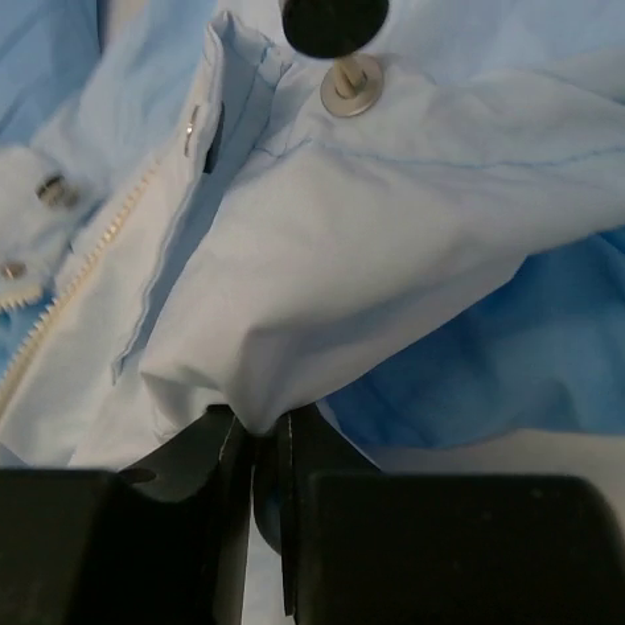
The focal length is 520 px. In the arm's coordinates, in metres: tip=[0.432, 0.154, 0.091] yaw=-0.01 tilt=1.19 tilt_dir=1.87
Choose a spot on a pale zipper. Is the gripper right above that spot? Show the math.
Pale zipper: at (3, 395)
Spot straight below the gripper: (270, 382)
Offset right in the picture ≈ -0.105 m
Offset up in the picture ≈ -0.003 m
Picture right, in the arm's axes = (cos(yaw), sin(yaw)) = (cos(-0.01), sin(-0.01)) = (1.000, -0.010)
Picture up, in the arm's axes = (-sin(yaw), cos(yaw)) = (0.010, 1.000)
Move = offset right × picture right + offset up × picture up = -0.105 × (1.000, -0.010) + (-0.003) × (0.010, 1.000) = (-0.105, -0.002) m
Target = tip + move = (0.432, 0.154) + (-0.105, -0.002) = (0.327, 0.152) m
Distance to move = √((-0.105)² + (-0.002)²) = 0.105 m
Lined up (within 0.02 m)? 0.105 ≥ 0.02, so no
